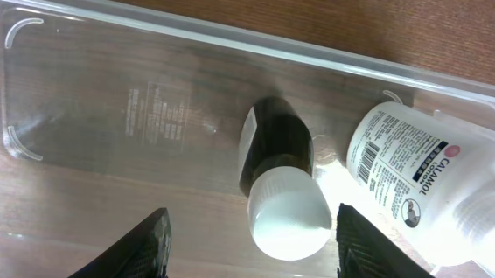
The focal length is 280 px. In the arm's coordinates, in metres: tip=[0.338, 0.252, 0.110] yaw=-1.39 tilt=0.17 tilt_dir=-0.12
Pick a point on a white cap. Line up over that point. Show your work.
White cap: pixel (289, 215)
Where the gripper would land: (236, 123)
Offset right in the picture ≈ 0.018 m
Offset up in the picture ≈ -0.003 m
Picture right, in the arm's axes = (cos(yaw), sin(yaw)) = (cos(-1.39), sin(-1.39)) = (0.180, -0.984)
Picture up, in the arm's axes = (-sin(yaw), cos(yaw)) = (0.984, 0.180)
Move = offset right · picture right + offset up · picture up = 0.018 · (0.180, -0.984) + (-0.003) · (0.984, 0.180) = (0.000, -0.018) m
New position = tip + move = (0.338, 0.252) + (0.000, -0.018) = (0.338, 0.234) m
Distance to move = √(0.000² + (-0.018)²) = 0.018 m
Lined up already (within 0.02 m)? 0.018 < 0.02, so yes
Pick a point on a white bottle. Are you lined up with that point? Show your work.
White bottle: pixel (441, 177)
Where the gripper would land: (236, 123)
Offset right in the picture ≈ 0.091 m
Offset up in the picture ≈ 0.000 m
Picture right, in the arm's axes = (cos(yaw), sin(yaw)) = (cos(-1.39), sin(-1.39)) = (0.180, -0.984)
Picture up, in the arm's axes = (-sin(yaw), cos(yaw)) = (0.984, 0.180)
Move = offset right · picture right + offset up · picture up = 0.091 · (0.180, -0.984) + 0.000 · (0.984, 0.180) = (0.016, -0.090) m
New position = tip + move = (0.338, 0.252) + (0.016, -0.090) = (0.354, 0.162) m
Distance to move = √(0.016² + (-0.090)²) = 0.091 m
Lined up (within 0.02 m)? 0.091 ≥ 0.02, so no
